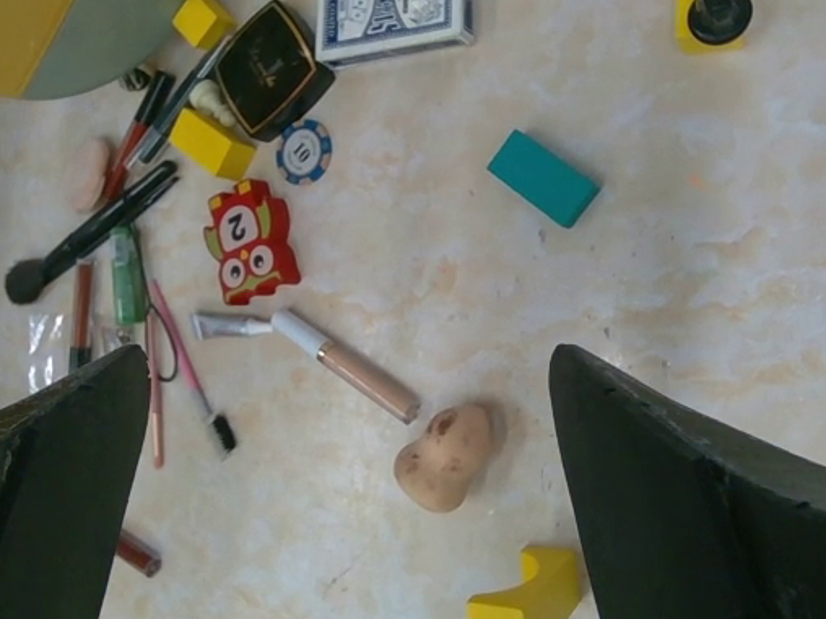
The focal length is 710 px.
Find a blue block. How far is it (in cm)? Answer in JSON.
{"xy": [527, 168], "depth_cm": 34.5}
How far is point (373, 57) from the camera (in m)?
0.401
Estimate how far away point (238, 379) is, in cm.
44.9
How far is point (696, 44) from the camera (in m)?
0.317
